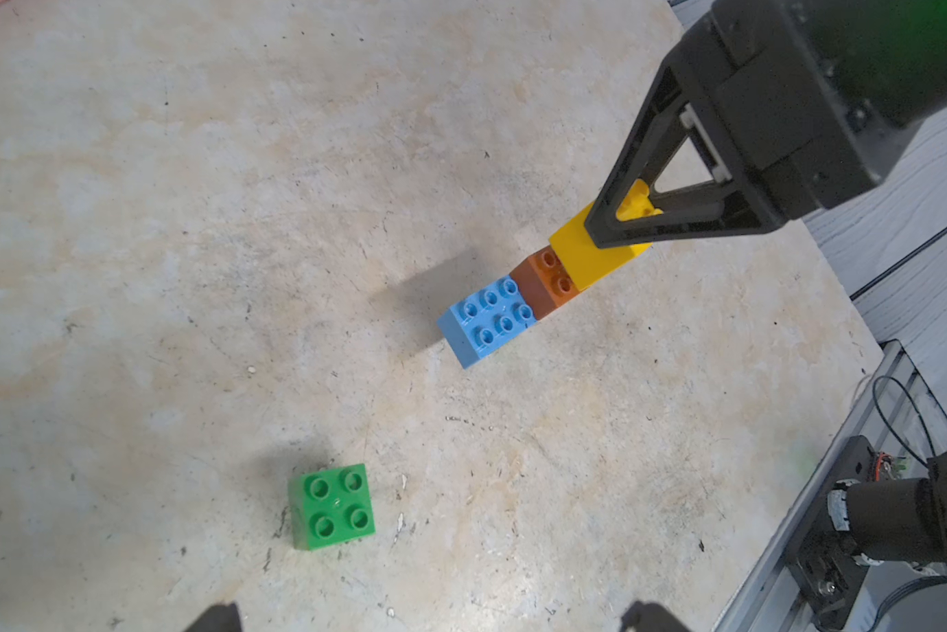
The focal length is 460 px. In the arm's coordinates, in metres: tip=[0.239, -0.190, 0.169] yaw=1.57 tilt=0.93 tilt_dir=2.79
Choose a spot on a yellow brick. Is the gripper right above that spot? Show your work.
Yellow brick: at (587, 261)
Going straight down, the gripper lands at: (291, 581)
Gap right in the picture: about 0.116 m
Gap up in the picture: about 0.139 m
Picture right, in the arm's axes = (cos(yaw), sin(yaw)) = (cos(1.57), sin(1.57)) = (0.001, 1.000)
Picture up, in the arm's axes = (-sin(yaw), cos(yaw)) = (-1.000, 0.001)
Move = gap right * picture right + gap up * picture up = 0.116 * (0.001, 1.000) + 0.139 * (-1.000, 0.001) = (-0.139, 0.116) m
Goal = tip + move = (0.239, -0.190) + (-0.139, 0.116) = (0.100, -0.074) m
Length of the move = sqrt((-0.139)^2 + 0.116^2) = 0.181 m
Lined up (within 0.02 m)? 0.181 >= 0.02, so no
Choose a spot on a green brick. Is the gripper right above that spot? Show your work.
Green brick: at (326, 496)
Going straight down, the gripper lands at: (291, 581)
Gap right in the picture: about 0.006 m
Gap up in the picture: about 0.034 m
Picture right, in the arm's axes = (cos(yaw), sin(yaw)) = (cos(1.57), sin(1.57)) = (0.001, 1.000)
Picture up, in the arm's axes = (-sin(yaw), cos(yaw)) = (-1.000, 0.001)
Move = gap right * picture right + gap up * picture up = 0.006 * (0.001, 1.000) + 0.034 * (-1.000, 0.001) = (-0.034, 0.006) m
Goal = tip + move = (0.239, -0.190) + (-0.034, 0.006) = (0.205, -0.184) m
Length of the move = sqrt((-0.034)^2 + 0.006^2) = 0.035 m
Lined up (within 0.02 m)? 0.035 >= 0.02, so no
